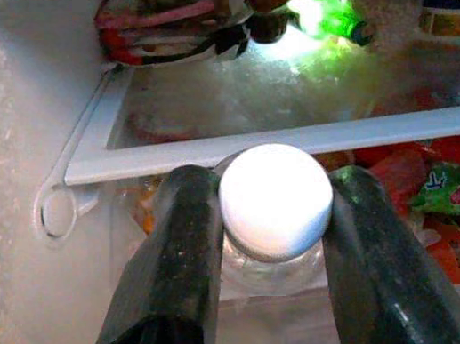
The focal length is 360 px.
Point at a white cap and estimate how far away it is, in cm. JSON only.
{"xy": [275, 189], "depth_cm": 8.8}
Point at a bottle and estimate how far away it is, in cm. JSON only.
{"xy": [326, 16], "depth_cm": 51.3}
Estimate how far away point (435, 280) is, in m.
0.061
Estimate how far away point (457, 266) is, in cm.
42.8
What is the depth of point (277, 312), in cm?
50.2
